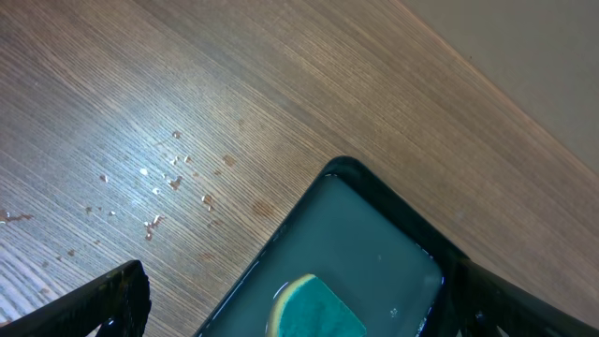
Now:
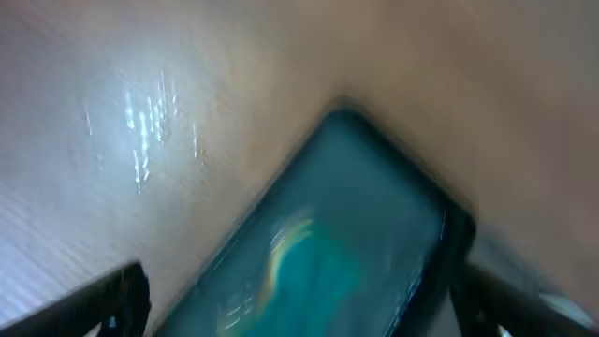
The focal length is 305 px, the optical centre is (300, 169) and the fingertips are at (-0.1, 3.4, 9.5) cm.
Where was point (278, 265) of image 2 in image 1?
[280, 314]
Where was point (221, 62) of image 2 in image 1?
[229, 114]
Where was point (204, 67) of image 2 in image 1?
[213, 119]
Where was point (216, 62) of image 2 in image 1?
[224, 114]
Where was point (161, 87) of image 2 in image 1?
[173, 136]
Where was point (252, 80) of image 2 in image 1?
[257, 132]
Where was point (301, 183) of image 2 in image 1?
[304, 232]
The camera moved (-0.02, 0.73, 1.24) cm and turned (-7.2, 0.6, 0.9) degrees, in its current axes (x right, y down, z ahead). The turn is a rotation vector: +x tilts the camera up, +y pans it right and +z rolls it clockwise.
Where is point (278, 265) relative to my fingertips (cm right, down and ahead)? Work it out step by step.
Same point in image 1: (280, 314)
Lens distortion: small
With the camera's turn undone = (280, 314) rotated by (7.2, -0.6, -0.9) degrees = (280, 270)
Parallax in y = 270 - 265 = 5 px, too small to triangulate
Estimated depth ≈ 26.3 cm
Right of the camera = (x - centre x) * depth / focal length = (278 - 300) * 26.3 / 305 = -1.9 cm
Down from the camera = (y - centre y) * depth / focal length = (265 - 169) * 26.3 / 305 = 8.3 cm
From the fingertips = (right, down, depth) - fingertips = (-1.9, 8.3, 26.3) - (-0.1, 3.4, 9.5) = (-1.8, 4.9, 16.8) cm
Is that point where the fingertips would close? no
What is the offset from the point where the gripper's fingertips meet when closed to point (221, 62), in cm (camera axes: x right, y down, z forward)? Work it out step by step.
Same point in image 1: (229, 114)
Lens distortion: small, but the shift is too small to rely on once the turn is undone
Estimated depth ≈ 28.2 cm
Right of the camera = (x - centre x) * depth / focal length = (221 - 300) * 28.2 / 305 = -7.3 cm
Down from the camera = (y - centre y) * depth / focal length = (62 - 169) * 28.2 / 305 = -9.9 cm
From the fingertips = (right, down, depth) - fingertips = (-7.3, -9.9, 28.2) - (-0.1, 3.4, 9.5) = (-7.2, -13.3, 18.7) cm
Is that point where the fingertips would close? no
